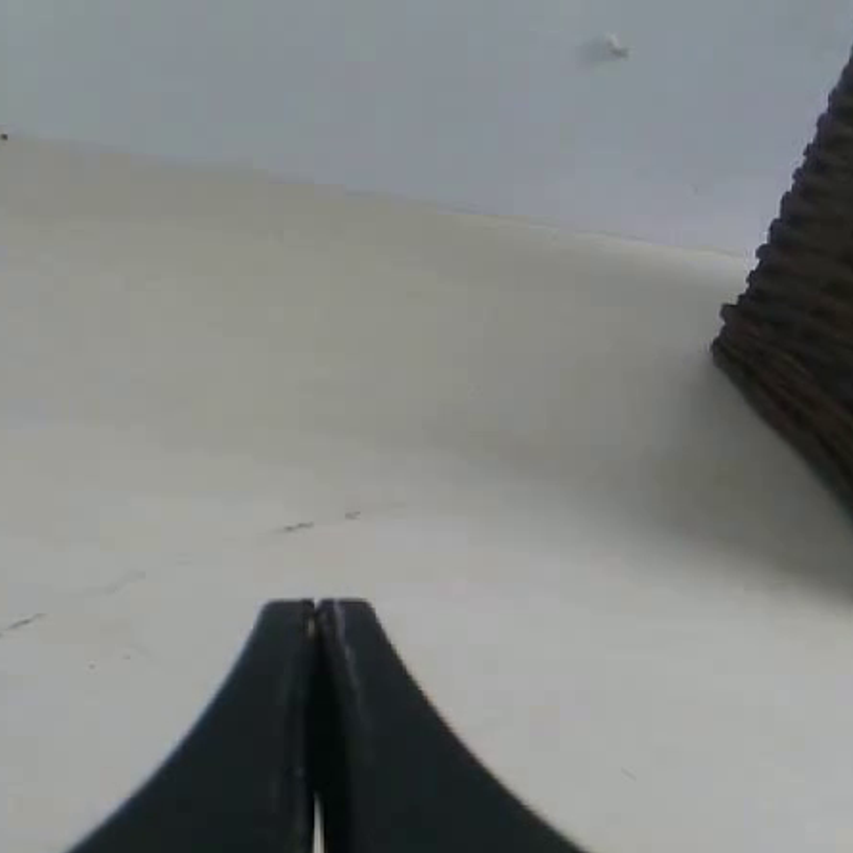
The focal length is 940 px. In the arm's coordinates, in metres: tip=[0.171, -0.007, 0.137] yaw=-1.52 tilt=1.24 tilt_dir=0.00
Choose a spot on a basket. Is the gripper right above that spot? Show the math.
Basket: at (852, 326)
Spot straight below the gripper: below the image
Error right in the image: about 0.278 m
Error up in the image: about 0.306 m
Image right, in the arm's axes = (cos(yaw), sin(yaw)) = (cos(-1.52), sin(-1.52)) = (0.051, -0.999)
Image up, in the arm's axes = (-sin(yaw), cos(yaw)) = (0.999, 0.051)
Move = error right * image right + error up * image up = 0.278 * (0.051, -0.999) + 0.306 * (0.999, 0.051) = (0.320, -0.262) m
Goal = tip + move = (0.171, -0.007) + (0.320, -0.262) = (0.491, -0.269) m
Length of the move = sqrt(0.320^2 + (-0.262)^2) = 0.414 m
Lined up (within 0.02 m)? 0.414 >= 0.02, so no
